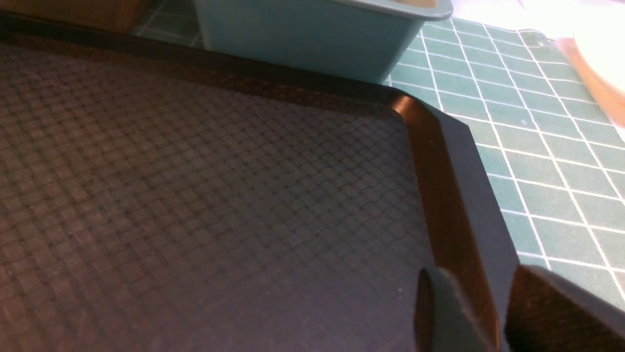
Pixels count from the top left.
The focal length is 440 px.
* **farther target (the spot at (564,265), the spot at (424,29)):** The spot at (424,29).
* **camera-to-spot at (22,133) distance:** 27.8 cm.
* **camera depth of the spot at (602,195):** 37.2 cm.
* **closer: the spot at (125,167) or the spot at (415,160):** The spot at (125,167).
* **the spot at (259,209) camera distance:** 27.4 cm.
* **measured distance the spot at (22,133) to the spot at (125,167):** 6.9 cm.
